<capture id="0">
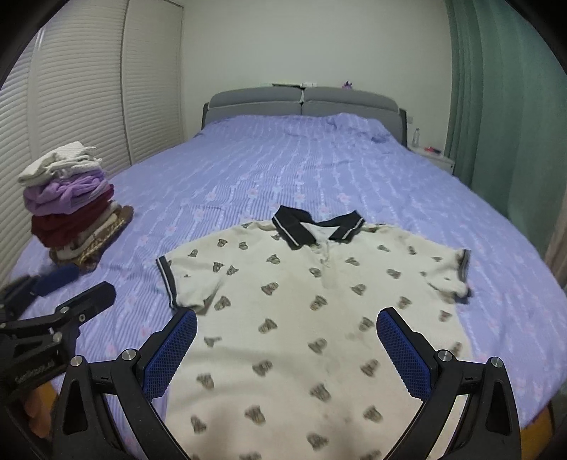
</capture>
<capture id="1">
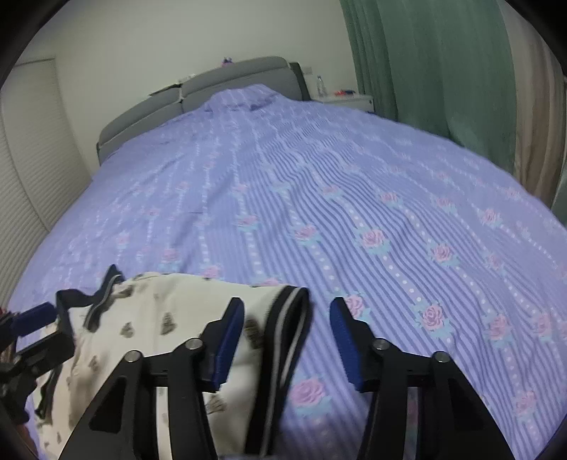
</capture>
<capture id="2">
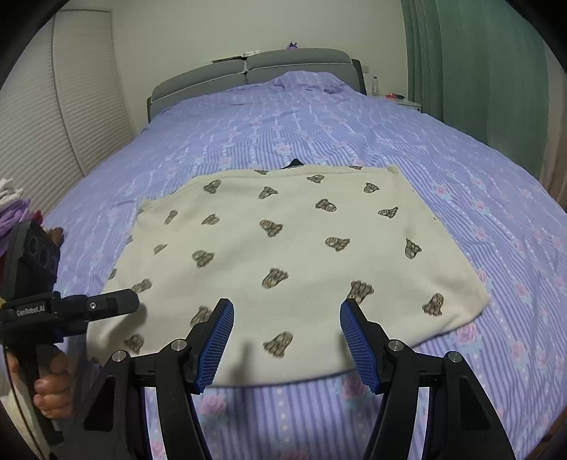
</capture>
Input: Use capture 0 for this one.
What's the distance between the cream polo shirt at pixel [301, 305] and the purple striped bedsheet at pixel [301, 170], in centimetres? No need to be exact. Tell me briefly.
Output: Around 45 cm, point to point.
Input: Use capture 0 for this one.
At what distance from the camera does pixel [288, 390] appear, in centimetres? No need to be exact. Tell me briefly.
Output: 19 cm, roughly.
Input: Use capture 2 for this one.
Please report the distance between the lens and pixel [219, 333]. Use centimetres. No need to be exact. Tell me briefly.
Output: About 9 cm from the camera.
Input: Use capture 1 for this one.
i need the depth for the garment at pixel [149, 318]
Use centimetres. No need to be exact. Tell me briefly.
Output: 17 cm from the camera.
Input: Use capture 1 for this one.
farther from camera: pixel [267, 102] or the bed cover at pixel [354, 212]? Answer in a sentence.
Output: That would be pixel [267, 102].
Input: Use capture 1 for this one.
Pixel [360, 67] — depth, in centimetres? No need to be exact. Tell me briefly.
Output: Roughly 139 cm from the viewpoint.
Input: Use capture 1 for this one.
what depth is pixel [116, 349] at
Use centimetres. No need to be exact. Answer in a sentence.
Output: It's about 15 cm away.
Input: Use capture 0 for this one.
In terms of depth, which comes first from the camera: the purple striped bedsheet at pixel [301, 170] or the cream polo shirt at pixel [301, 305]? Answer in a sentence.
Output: The cream polo shirt is closer to the camera.
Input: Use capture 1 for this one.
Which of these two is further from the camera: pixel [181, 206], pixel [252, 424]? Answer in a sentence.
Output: Pixel [181, 206], it's more distant.
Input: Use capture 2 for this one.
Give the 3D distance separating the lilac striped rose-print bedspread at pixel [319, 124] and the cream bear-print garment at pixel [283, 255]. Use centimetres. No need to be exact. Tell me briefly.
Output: roughly 39 cm
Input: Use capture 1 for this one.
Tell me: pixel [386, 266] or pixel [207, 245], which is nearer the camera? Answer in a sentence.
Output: That's pixel [386, 266].
